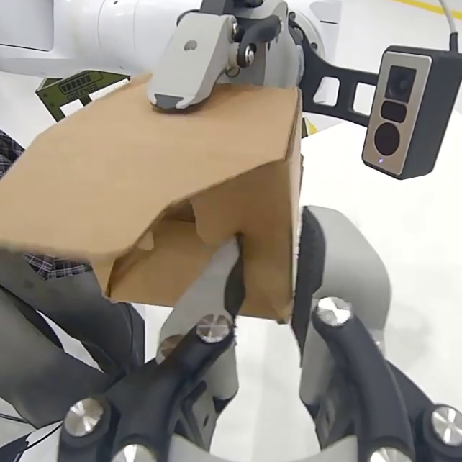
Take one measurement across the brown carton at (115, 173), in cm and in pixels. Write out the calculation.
Actual span ≈ 8.7 cm
Edges: (107, 296), (122, 87)
Span in pixels = √((122 − 107)² + (296 − 87)²) = 210 px
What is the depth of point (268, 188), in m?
0.116
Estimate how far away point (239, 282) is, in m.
0.112
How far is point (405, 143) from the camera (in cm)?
18.5
